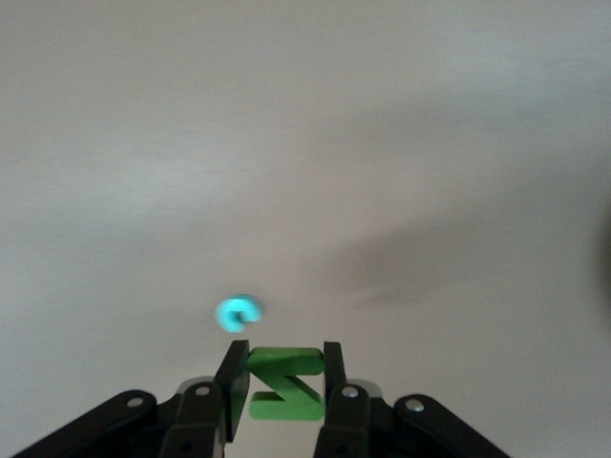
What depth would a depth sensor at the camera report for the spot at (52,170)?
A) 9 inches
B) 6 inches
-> A) 9 inches
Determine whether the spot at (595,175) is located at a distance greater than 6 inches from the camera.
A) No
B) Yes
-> B) Yes
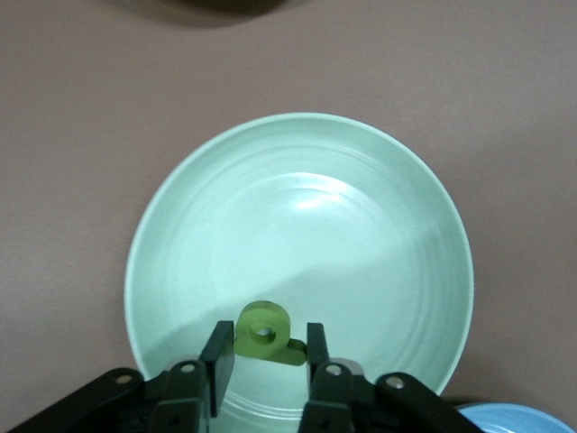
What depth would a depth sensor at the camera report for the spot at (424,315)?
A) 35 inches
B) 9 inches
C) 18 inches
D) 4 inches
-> B) 9 inches
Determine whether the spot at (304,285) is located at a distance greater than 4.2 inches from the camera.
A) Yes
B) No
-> A) Yes
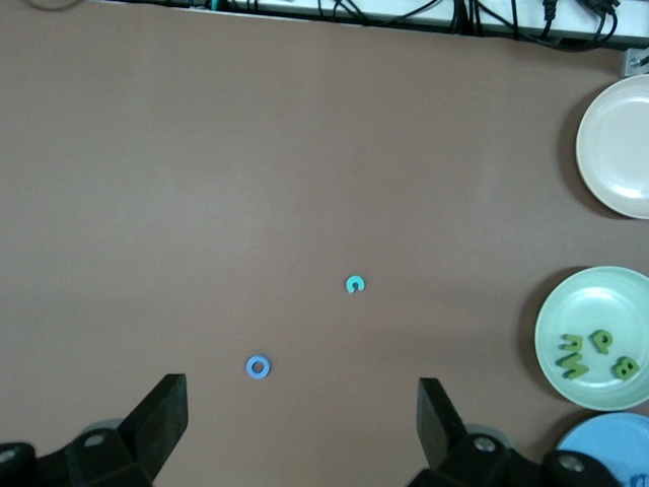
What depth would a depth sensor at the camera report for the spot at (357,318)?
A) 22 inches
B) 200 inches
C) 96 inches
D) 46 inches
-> A) 22 inches
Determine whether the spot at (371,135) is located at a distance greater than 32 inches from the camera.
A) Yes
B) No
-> B) No
